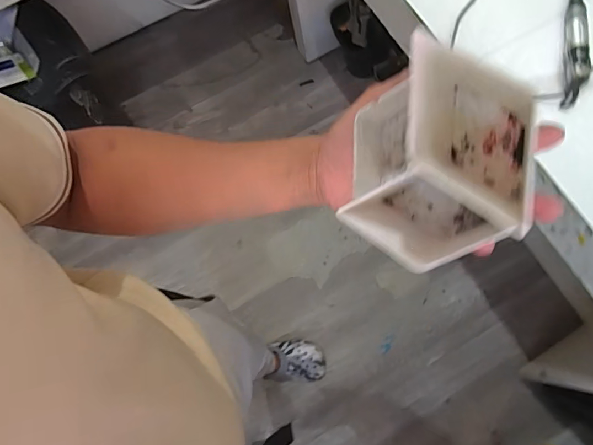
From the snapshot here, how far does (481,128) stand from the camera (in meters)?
0.270

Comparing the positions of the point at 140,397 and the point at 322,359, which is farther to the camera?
the point at 322,359

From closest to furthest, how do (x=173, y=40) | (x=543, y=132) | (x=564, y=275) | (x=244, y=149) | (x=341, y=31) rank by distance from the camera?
(x=543, y=132) < (x=244, y=149) < (x=564, y=275) < (x=341, y=31) < (x=173, y=40)

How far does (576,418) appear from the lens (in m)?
1.065

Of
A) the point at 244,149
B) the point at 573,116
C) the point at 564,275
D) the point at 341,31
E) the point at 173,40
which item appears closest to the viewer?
the point at 244,149

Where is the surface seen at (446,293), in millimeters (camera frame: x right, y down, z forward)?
(480, 227, 1296)

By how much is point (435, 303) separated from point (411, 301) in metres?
0.076

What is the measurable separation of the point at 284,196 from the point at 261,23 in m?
1.460

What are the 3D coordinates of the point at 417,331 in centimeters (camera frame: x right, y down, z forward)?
(38.4, 34.2, 129.2)

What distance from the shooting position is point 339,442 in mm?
1236

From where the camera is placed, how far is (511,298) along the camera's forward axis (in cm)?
127.3

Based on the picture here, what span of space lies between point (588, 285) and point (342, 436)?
874mm

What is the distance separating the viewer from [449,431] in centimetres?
118.5

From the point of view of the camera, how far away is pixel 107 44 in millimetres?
1708

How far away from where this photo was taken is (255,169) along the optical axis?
358mm

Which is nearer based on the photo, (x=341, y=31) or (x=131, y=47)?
(x=341, y=31)

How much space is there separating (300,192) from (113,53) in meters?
1.660

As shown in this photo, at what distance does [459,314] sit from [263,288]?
63.5 centimetres

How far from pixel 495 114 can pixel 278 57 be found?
4.997ft

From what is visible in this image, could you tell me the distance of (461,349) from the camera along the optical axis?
124.3 centimetres

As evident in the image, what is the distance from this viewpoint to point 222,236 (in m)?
1.440

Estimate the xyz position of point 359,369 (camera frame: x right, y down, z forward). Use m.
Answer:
(0.199, 0.453, 1.289)

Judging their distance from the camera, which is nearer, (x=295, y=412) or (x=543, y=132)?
(x=543, y=132)
